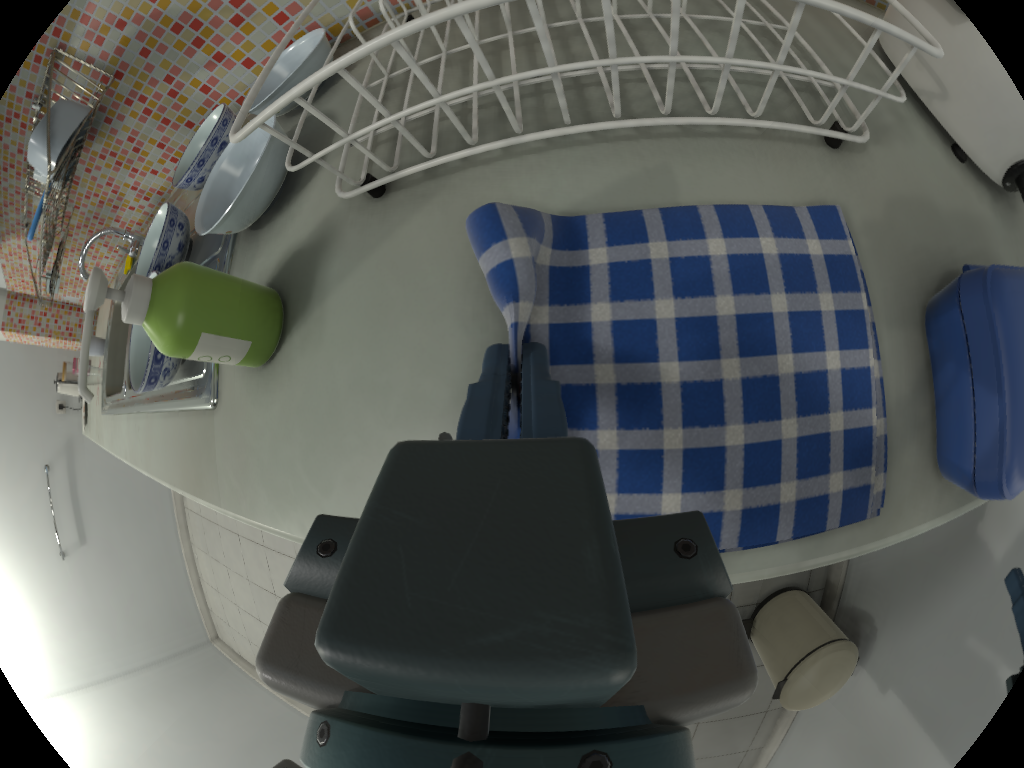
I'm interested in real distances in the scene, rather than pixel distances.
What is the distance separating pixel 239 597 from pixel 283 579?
0.740m

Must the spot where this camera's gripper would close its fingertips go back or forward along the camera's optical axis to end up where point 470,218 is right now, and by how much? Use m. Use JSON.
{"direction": "back", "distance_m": 0.019}

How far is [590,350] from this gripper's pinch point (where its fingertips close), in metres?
0.040

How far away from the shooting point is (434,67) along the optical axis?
0.236 metres

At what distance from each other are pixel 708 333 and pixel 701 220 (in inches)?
2.60

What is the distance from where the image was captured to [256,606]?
146.8cm

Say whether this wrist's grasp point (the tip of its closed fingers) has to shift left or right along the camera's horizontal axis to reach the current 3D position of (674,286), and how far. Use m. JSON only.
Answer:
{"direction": "right", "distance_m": 0.083}

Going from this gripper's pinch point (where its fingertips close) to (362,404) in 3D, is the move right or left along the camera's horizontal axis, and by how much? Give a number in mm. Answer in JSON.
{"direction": "left", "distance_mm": 103}

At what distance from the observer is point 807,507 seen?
135mm

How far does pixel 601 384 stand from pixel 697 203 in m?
0.123

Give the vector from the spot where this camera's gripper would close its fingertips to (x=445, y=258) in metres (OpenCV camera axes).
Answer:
(-0.045, -0.068, 0.043)

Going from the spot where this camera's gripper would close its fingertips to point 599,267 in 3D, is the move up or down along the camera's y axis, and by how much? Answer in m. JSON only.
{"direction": "up", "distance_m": 0.051}

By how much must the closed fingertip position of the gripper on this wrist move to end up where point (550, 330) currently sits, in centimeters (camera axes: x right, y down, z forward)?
(1.7, -1.6, 1.1)

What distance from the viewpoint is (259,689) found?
1.318 m

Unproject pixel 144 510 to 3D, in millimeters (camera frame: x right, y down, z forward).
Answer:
(-2685, 924, 1440)

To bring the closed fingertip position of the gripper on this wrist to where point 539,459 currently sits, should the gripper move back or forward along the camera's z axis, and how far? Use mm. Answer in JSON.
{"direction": "back", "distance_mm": 122}

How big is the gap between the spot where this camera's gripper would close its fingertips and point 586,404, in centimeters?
4.3

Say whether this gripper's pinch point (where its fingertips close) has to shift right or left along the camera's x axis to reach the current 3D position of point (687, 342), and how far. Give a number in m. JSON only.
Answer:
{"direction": "right", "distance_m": 0.087}

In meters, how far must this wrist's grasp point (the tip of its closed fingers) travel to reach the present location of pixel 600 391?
0.046

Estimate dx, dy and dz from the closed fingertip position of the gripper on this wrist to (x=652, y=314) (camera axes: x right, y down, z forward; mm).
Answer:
(70, -24, 2)
